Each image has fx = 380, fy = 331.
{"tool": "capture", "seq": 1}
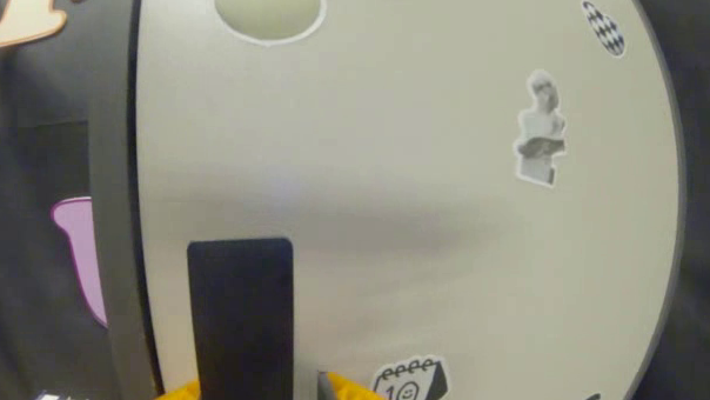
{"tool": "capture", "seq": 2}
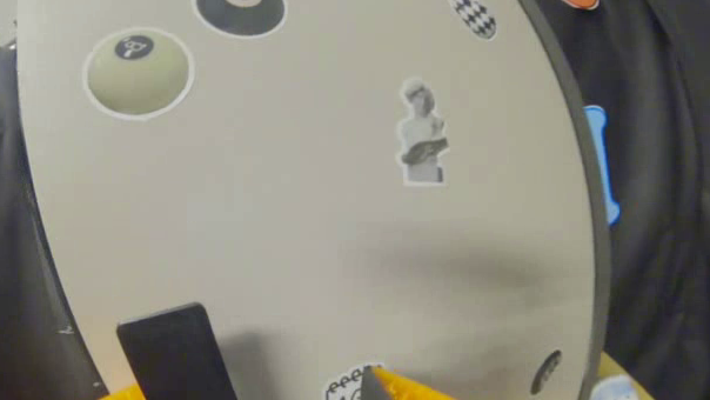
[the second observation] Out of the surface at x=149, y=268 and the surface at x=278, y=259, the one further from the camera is the surface at x=278, y=259.
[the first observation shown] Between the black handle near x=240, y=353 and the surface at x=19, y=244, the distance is 51.8 centimeters.
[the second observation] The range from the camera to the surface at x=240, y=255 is 13.7 centimeters.
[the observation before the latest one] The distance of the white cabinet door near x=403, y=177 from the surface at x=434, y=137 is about 2.2 centimeters.
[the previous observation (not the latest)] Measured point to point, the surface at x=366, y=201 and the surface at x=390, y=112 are 3.8 centimeters apart.
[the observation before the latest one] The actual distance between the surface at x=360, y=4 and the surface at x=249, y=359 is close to 14.8 centimeters.
